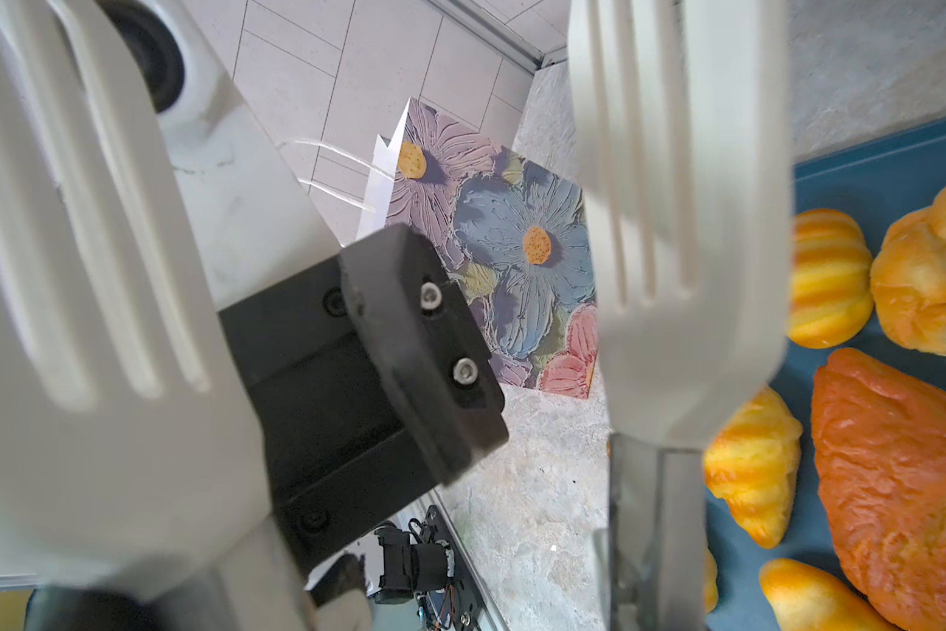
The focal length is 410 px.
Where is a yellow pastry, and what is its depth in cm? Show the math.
Position in the image: (753, 456)
Endpoints: (727, 502), (798, 443)
Apparent span = sqrt((798 - 727)^2 + (502 - 443)^2) = 92 px
Real span ≈ 6.1 cm
Depth = focal length * real span / apparent span = 410 * 6.1 / 92 = 27.2 cm
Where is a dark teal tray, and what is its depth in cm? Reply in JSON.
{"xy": [846, 182], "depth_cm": 29.8}
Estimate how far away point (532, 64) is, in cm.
73.9
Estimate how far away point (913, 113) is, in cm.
27.8
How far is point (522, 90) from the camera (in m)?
0.769
